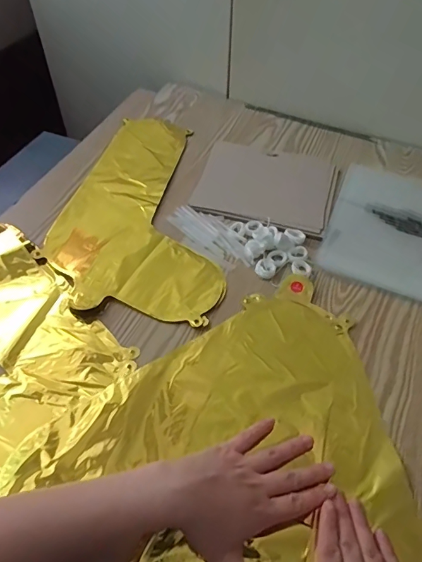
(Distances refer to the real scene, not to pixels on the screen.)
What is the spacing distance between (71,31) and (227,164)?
0.676m

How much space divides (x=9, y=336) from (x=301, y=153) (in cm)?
53.3

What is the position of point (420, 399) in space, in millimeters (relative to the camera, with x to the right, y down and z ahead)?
(220, 124, 446)

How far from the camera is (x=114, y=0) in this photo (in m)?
1.132

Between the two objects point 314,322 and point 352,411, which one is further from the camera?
point 314,322

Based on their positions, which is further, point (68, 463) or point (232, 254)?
point (232, 254)

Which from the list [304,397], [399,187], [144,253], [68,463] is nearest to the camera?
[68,463]

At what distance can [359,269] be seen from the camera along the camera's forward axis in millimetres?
553

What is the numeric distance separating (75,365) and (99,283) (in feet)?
0.357

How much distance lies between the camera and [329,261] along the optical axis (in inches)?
22.05

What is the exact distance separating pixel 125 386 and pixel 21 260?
0.752ft

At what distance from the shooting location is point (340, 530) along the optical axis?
1.168 ft

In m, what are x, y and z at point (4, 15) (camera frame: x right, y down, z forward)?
(-0.529, -0.681, 1.090)

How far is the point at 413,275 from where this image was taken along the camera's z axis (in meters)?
0.547

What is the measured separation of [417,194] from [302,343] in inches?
13.22

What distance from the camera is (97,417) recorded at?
0.426 meters

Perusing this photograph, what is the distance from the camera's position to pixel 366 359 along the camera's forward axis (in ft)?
1.559

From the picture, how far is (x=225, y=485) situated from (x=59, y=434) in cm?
17.4

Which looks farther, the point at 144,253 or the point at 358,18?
the point at 358,18

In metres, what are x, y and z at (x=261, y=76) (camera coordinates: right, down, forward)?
(0.091, -0.373, 0.773)

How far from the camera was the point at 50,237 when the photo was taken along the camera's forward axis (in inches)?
22.50

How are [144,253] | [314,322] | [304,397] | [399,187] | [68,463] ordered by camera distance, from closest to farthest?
[68,463], [304,397], [314,322], [144,253], [399,187]

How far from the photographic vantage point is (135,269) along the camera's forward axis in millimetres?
547
